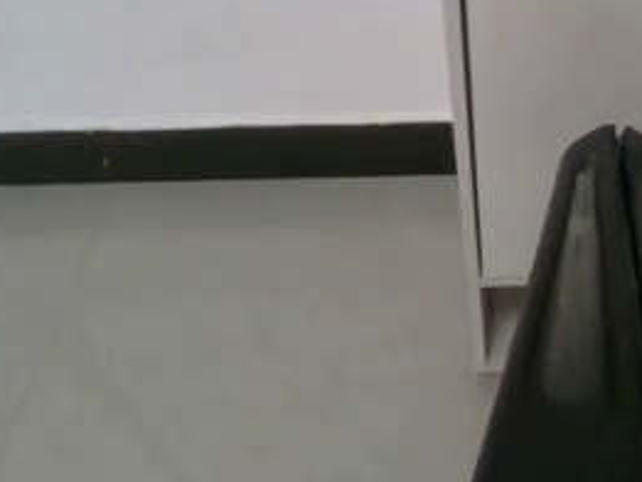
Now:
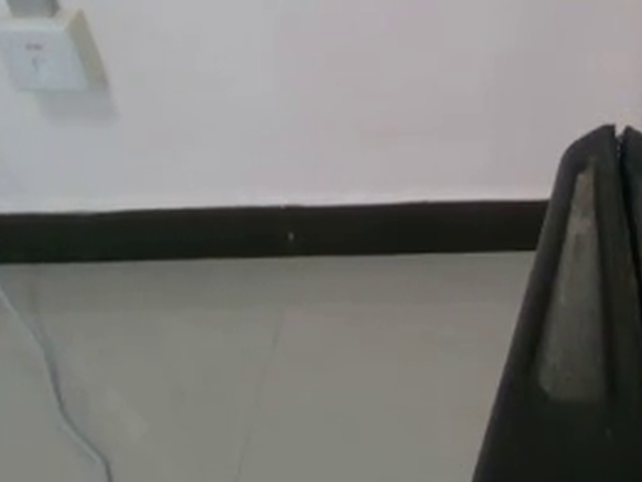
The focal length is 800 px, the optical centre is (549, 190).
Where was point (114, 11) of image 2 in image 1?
out of view
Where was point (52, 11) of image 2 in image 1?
out of view
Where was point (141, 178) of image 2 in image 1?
out of view
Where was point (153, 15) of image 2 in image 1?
out of view
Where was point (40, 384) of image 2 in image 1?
out of view
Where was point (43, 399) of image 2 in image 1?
out of view
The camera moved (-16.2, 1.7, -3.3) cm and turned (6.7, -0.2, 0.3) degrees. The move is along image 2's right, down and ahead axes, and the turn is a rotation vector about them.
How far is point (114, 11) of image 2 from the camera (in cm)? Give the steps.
Match in image 1: out of view, so can't triangulate
Depth ≈ 60.1 cm
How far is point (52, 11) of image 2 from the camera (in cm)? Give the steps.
Match in image 1: out of view, so can't triangulate
Depth ≈ 59.1 cm
